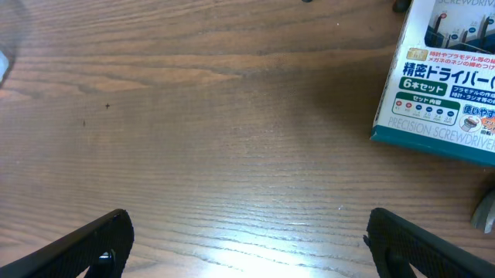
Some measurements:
If I want the fingers aimed exactly at the box located at (435,116), how do I shift them without going forward? Measure in m.

0.131 meters to the right, then 0.013 meters up

How far should I advance the hand so its fingertips are level with the box located at (435,116)? Measure in m.

roughly 0.091 meters

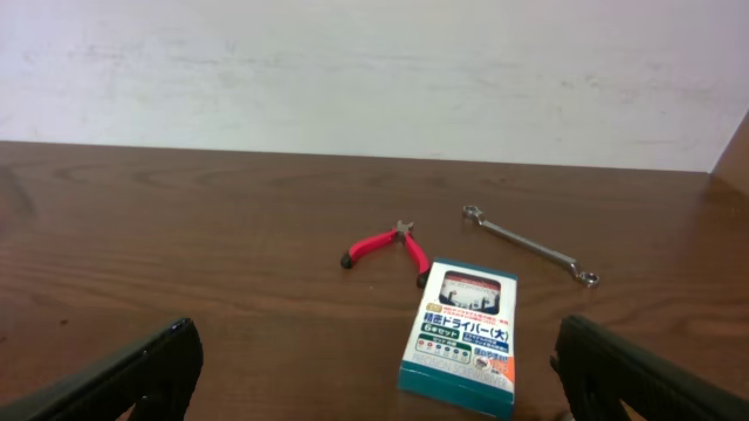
If I want the fingers aimed exactly at the box located at (459,356), how do I shift them without going forward? Measure in m.

0.062 meters to the right, then 0.135 meters down

How far should I advance the hand so its fingertips are level with the silver wrench located at (586,278)? Measure in m.

roughly 0.241 meters

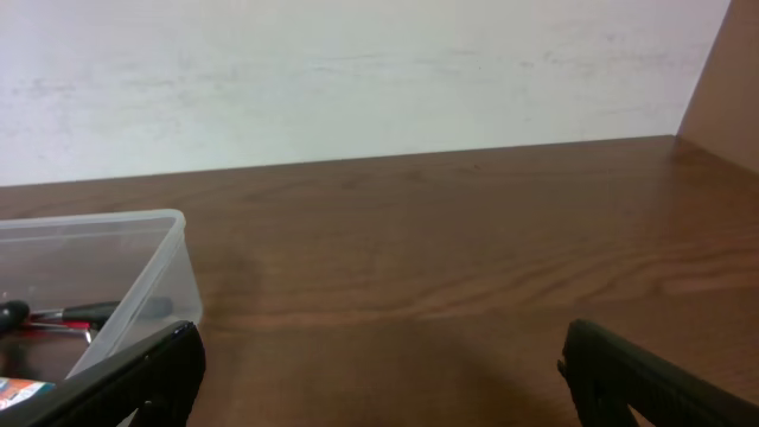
How far should I advance the hand so its fingertips are level with the box located at (109,256)? Measure in m.

roughly 0.201 meters

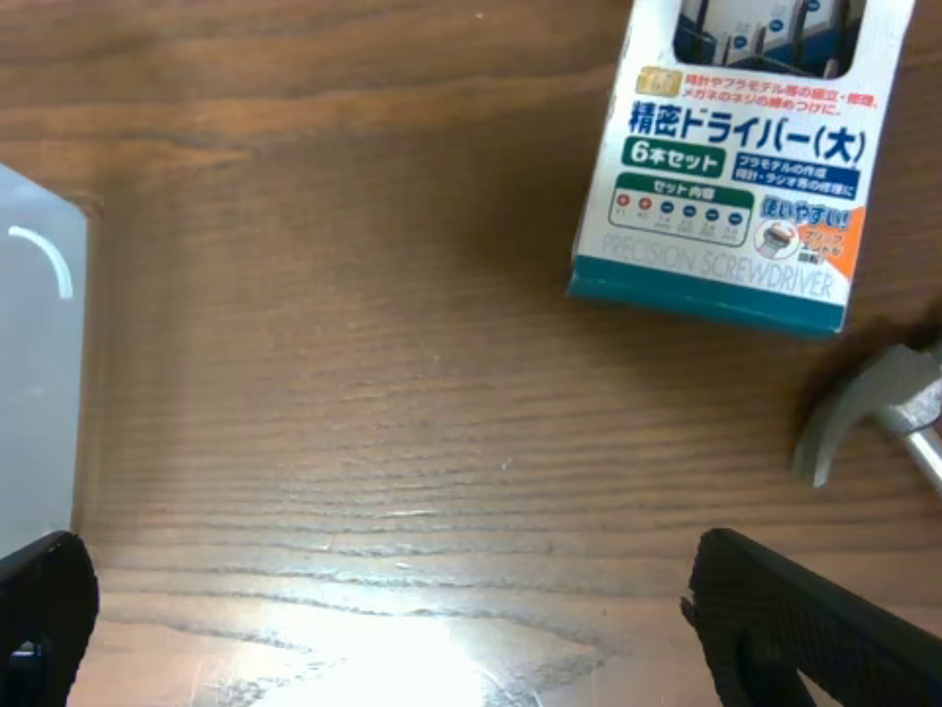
How far should I advance the hand so its fingertips are level with the box located at (721,234)? Measure in m.

roughly 0.111 meters

